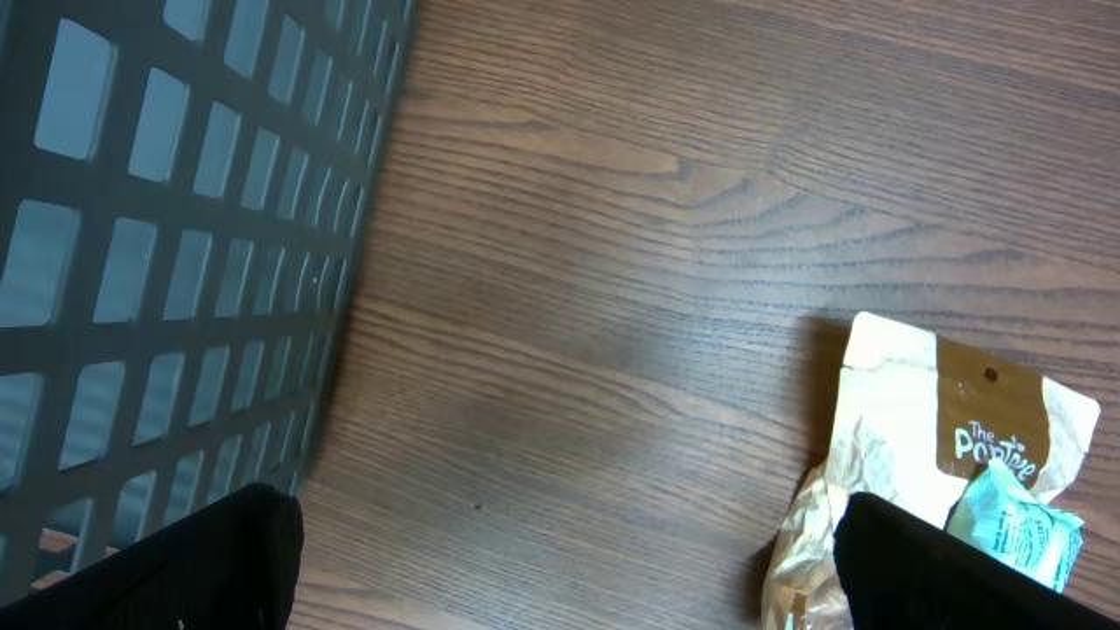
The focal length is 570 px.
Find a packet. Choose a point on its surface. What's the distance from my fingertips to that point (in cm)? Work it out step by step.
Where the fingertips would meet: at (555, 518), depth ~ 9.5 cm
Packet: at (1024, 532), depth ~ 23.7 cm
Ahead = object depth - fingertip depth = 23.7 - 9.5 = 14.2 cm
Right of the fingertips ~ 19.6 cm
Down from the fingertips ~ 5.7 cm
Distance = sqrt(ahead**2 + right**2 + down**2) = sqrt(14.2**2 + 19.6**2 + 5.7**2) = 24.9 cm
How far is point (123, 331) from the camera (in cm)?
14.2
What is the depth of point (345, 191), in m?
0.266
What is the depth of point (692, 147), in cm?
31.1
